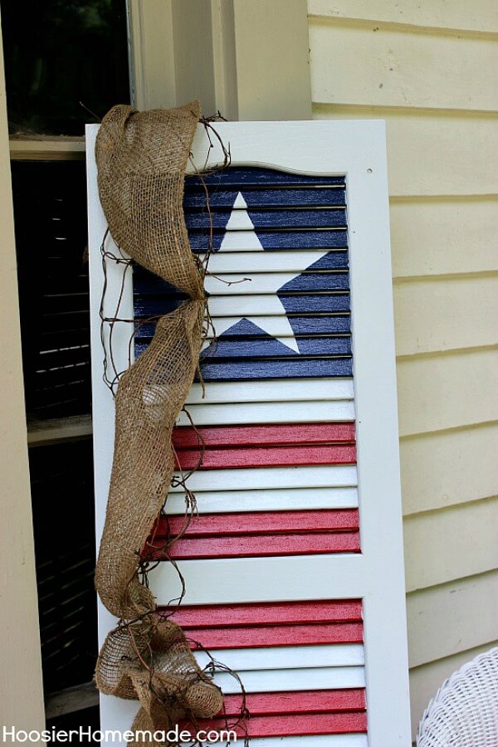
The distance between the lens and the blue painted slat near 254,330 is 5 feet.
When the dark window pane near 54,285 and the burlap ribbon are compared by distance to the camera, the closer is the burlap ribbon.
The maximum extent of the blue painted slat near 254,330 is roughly 1 foot.
